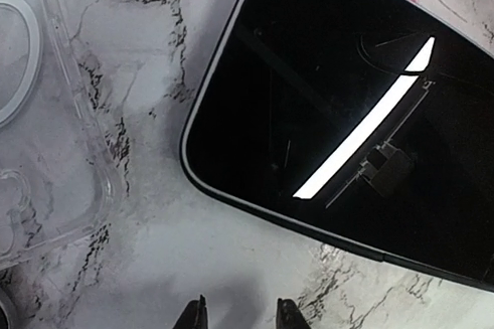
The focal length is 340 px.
Question: Suppose another picture is butted against this photo's left edge. Is the case seen at 21,167 nearer that shared border than the opposite edge?
Answer: yes

Question: Imagine arms parked at each side of the frame. Which arm, left or right, would need to stretch more to reach the phone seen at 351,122?
Answer: left

Question: If the robot kept only the right half of the image, would the phone still be visible?
Answer: yes

